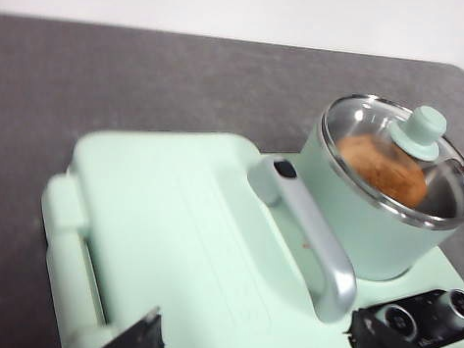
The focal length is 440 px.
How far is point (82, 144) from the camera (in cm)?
34.6
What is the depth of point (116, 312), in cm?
27.3
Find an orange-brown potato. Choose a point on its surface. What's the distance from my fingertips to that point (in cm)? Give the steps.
Where the fingertips would meet: pixel (261, 325), depth ≈ 12.3 cm
Orange-brown potato: pixel (383, 169), depth ≈ 39.6 cm
Ahead = object depth − fingertip depth = 39.6 − 12.3 = 27.3 cm
Right of the fingertips ≈ 11.0 cm
Down from the fingertips ≈ -7.3 cm
Straight-line distance = √(ahead² + right² + down²) = √(27.3² + 11.0² + (-7.3)²) = 30.3 cm
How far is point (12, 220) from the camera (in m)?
0.379
